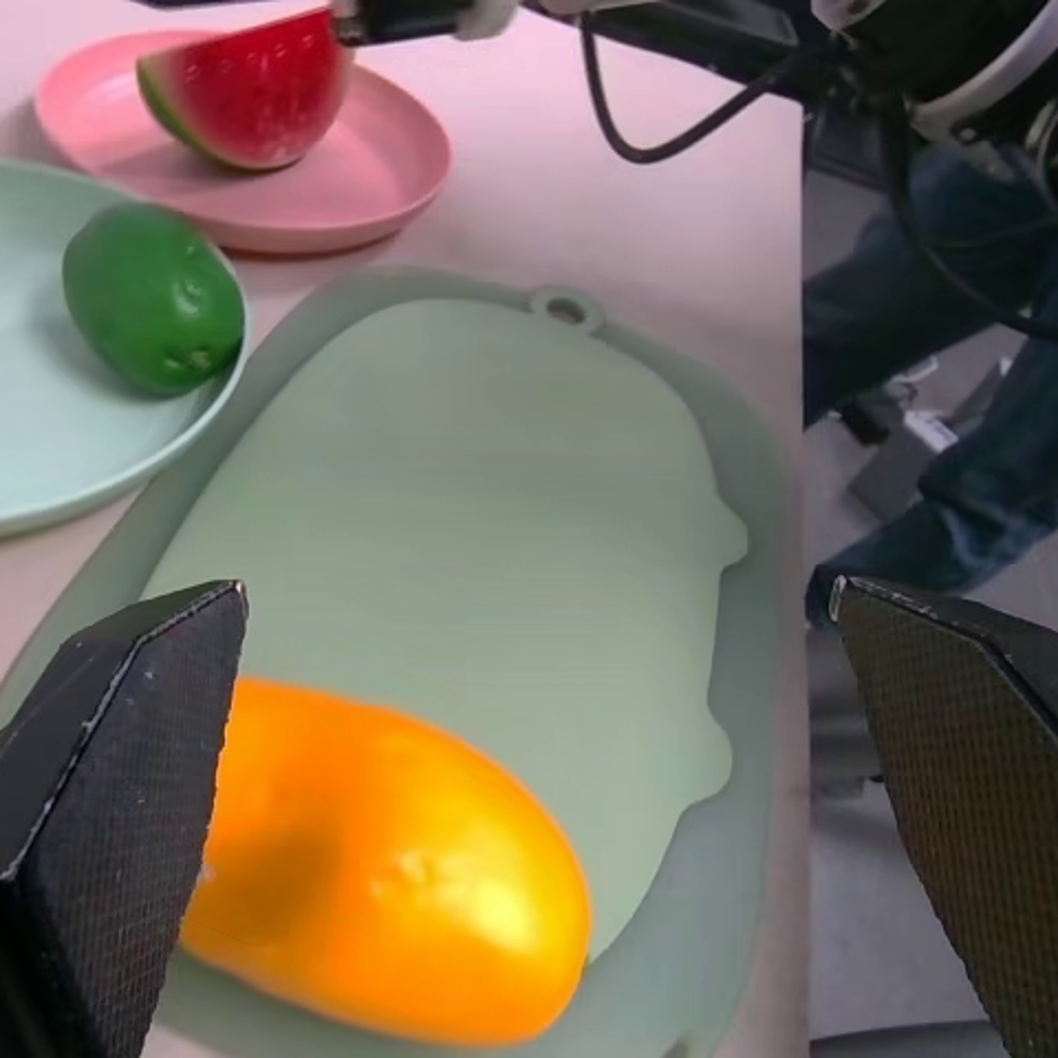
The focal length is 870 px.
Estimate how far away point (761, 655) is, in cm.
24.6
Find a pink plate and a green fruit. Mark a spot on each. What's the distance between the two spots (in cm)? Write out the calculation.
Pink plate: pixel (380, 166), depth ≈ 39.2 cm
Green fruit: pixel (153, 298), depth ≈ 25.7 cm
Gap across the image ≈ 11.2 cm
Depth gap = 39.2 − 25.7 = 13.5 cm
Total distance = √(gap across the image² + depth gap²) = √(11.2² + 13.5²) = 17.5 cm
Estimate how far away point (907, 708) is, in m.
0.09
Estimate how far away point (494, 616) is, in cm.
23.6
